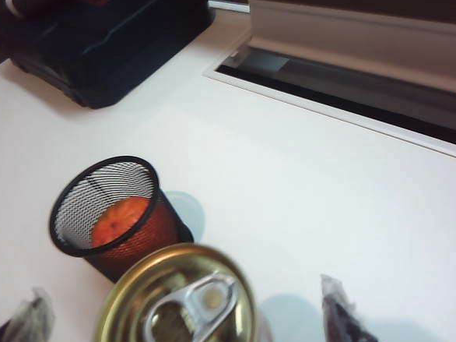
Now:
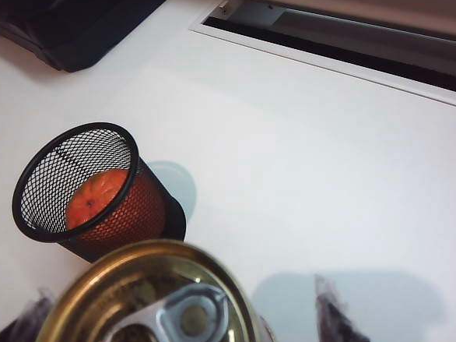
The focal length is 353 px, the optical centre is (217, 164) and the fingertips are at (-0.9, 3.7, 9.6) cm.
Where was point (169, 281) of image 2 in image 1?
[196, 273]
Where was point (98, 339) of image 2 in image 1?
[143, 313]
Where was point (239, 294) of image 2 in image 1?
[245, 281]
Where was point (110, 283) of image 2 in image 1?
[154, 271]
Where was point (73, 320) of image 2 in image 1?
[126, 298]
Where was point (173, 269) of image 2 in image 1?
[199, 265]
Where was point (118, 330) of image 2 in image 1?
[160, 304]
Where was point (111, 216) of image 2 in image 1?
[133, 237]
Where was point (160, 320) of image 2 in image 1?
[189, 298]
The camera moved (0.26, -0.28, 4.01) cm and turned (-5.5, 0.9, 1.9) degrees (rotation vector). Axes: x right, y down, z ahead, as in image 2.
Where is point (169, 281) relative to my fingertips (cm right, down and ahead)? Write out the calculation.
Same point in image 1: (196, 273)
Lens distortion: small
With the camera's turn undone = (196, 273) rotated by (5.5, -0.9, -1.9) degrees = (194, 238)
Parallax in y = 238 − 281 = -43 px
Pixels from centre = 238 − 164 = 74 px
Depth = (focal length × move down − pixels from centre × move ahead) / parallax = (353 × (-0.28) − 74 × 4.01) / (-43) = (-98.84 − 296.74) / (-43) = -395.58 / (-43) = 9.2 cm
Right of the camera = (x − centre x) × depth / focal length = (169 − 217) × 9.2 / 353 = -1.3 cm
Down from the camera = (y − centre y) × depth / focal length = (281 − 164) × 9.2 / 353 = 3.0 cm
Offset = (right, down, depth) − fingertips = (-1.3, 3.0, 9.2) − (-0.9, 3.7, 9.6) = (-0.4, -0.7, -0.4) cm
Is that point where the fingertips would close? yes
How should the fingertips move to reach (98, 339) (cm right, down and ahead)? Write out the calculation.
Same point in image 1: (143, 313)
Lens distortion: small
With the camera's turn undone = (143, 313) rotated by (5.5, -0.9, -1.9) degrees = (144, 277)
Parallax in y = 277 − 339 = -62 px
Pixels from centre = 277 − 164 = 113 px
Depth = (focal length × move down − pixels from centre × move ahead) / parallax = (353 × (-0.28) − 113 × 4.01) / (-62) = (-98.84 − 453.13) / (-62) = -551.97 / (-62) = 8.9 cm
Right of the camera = (x − centre x) × depth / focal length = (98 − 217) × 8.9 / 353 = -3.0 cm
Down from the camera = (y − centre y) × depth / focal length = (339 − 164) × 8.9 / 353 = 4.4 cm
Offset = (right, down, depth) − fingertips = (-3.0, 4.4, 8.9) − (-0.9, 3.7, 9.6) = (-2.1, 0.7, -0.7) cm
Is that point where the fingertips would close? maybe
